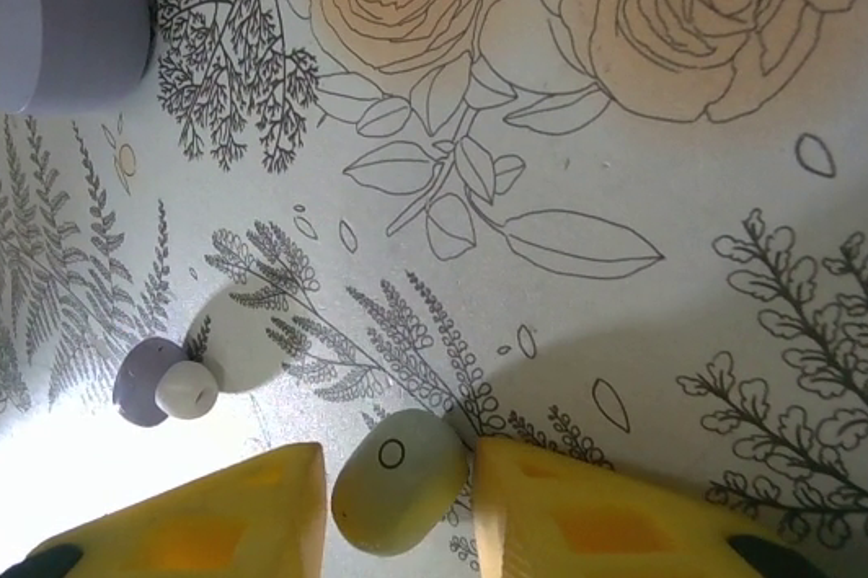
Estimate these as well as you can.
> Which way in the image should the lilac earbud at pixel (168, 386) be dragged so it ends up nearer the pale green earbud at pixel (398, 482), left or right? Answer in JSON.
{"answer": "right"}
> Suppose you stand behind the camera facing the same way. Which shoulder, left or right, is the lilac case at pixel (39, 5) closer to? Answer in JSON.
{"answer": "left"}
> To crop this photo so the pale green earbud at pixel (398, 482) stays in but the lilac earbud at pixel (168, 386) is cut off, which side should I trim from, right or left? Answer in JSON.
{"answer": "left"}
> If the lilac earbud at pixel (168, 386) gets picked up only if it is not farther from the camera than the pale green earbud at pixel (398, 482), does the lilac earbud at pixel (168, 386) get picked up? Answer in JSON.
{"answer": "no"}
